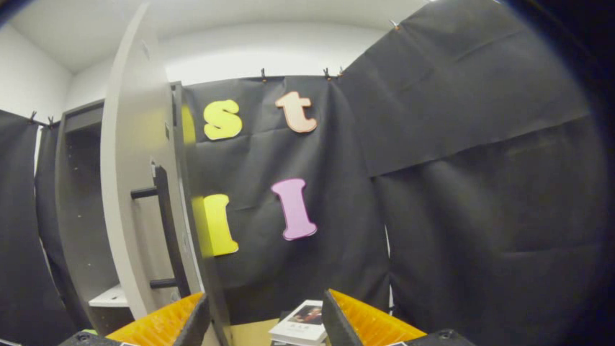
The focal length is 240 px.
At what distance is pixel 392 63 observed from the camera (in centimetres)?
81.9

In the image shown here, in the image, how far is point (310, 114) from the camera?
1105mm

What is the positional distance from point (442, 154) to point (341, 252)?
2.032 ft

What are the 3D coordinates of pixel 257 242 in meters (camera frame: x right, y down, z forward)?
(-0.203, 0.325, 0.893)

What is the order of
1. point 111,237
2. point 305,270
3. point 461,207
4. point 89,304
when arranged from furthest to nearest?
point 305,270
point 461,207
point 89,304
point 111,237

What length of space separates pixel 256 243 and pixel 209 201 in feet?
0.925

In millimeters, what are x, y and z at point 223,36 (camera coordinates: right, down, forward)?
(-506, -1115, 1276)

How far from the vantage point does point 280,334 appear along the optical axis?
503 mm

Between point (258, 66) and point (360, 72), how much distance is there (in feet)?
1.894

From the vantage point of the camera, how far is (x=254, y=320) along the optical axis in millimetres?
793

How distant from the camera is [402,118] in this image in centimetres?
83.0

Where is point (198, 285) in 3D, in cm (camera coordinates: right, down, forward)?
(-22.2, 26.5, 38.6)

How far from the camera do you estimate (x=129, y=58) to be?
0.148 metres

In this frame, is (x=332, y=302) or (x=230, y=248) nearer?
(x=332, y=302)

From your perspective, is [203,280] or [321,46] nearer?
[203,280]

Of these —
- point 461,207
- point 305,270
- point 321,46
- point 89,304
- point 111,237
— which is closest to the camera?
point 111,237

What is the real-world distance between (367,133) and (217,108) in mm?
718

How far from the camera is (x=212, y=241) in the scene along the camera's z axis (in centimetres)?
84.3

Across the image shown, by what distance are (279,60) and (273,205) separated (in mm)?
963

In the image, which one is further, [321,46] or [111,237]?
[321,46]

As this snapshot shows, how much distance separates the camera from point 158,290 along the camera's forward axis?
0.146m

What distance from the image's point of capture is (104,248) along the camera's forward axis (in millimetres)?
425

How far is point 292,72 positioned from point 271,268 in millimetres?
1152
